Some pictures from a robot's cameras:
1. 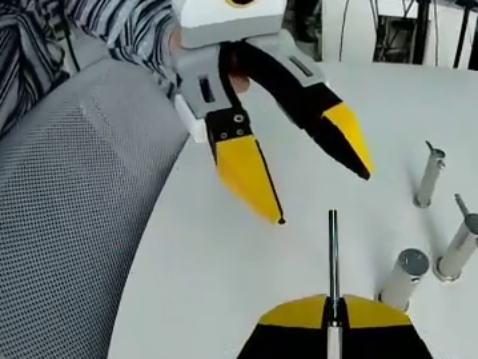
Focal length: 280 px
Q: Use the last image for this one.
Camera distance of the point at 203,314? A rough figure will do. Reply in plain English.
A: I'd say 206 millimeters.
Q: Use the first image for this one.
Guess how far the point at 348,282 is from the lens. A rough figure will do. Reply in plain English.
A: The depth is 197 millimeters.
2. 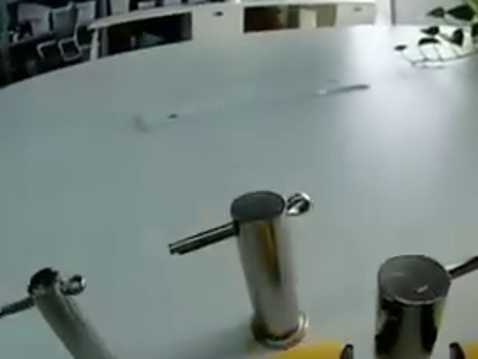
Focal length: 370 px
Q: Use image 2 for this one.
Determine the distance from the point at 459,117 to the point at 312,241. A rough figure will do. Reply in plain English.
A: Close to 264 millimeters.
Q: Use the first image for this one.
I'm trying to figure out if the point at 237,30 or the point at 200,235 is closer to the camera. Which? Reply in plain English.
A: The point at 237,30, I think.
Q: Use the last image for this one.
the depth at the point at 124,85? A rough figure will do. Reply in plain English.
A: Estimated at 592 millimeters.
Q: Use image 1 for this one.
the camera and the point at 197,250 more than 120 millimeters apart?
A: yes
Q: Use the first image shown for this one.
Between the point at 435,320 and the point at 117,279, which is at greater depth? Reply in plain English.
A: The point at 117,279, by depth.
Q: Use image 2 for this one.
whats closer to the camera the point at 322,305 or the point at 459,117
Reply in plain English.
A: Looks like the point at 322,305.
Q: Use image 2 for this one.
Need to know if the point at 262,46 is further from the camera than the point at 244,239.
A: yes
